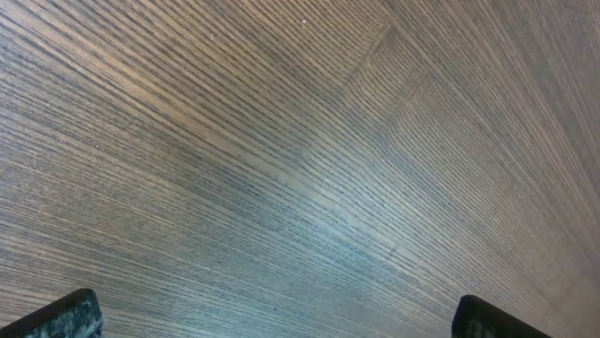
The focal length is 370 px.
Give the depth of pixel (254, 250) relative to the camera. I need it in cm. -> 19 centimeters
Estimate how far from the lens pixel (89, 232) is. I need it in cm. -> 15 centimeters
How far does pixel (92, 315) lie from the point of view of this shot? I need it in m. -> 0.09 meters
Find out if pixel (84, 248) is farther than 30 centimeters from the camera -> nope
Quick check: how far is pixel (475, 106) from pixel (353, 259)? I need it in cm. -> 12 centimeters
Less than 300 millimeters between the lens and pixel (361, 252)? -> yep
